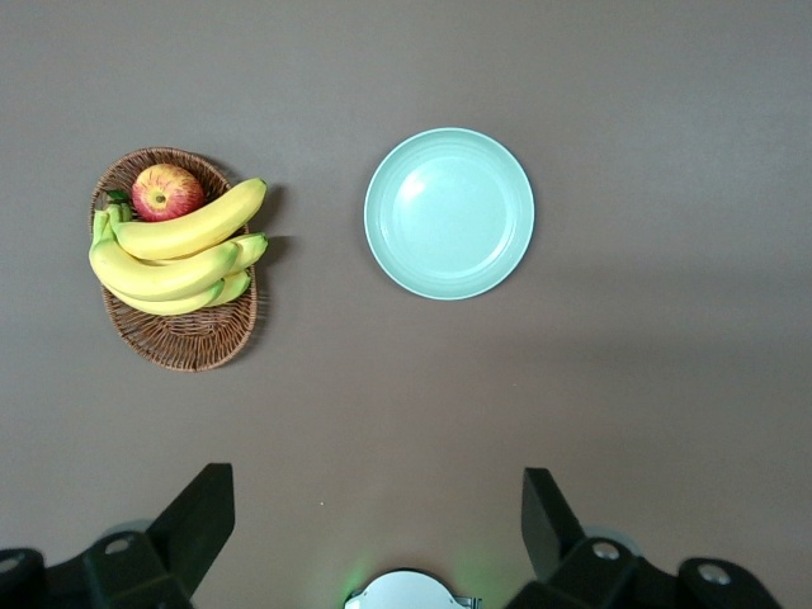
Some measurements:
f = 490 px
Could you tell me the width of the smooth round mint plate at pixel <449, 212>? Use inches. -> roughly 7.8 in
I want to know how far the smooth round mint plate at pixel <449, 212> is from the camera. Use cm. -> The camera is 59.2 cm from the smooth round mint plate at pixel <449, 212>.
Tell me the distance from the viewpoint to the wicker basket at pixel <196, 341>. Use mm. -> Roughly 652 mm from the viewpoint.
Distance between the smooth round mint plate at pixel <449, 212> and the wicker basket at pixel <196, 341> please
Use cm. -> They're about 37.4 cm apart.
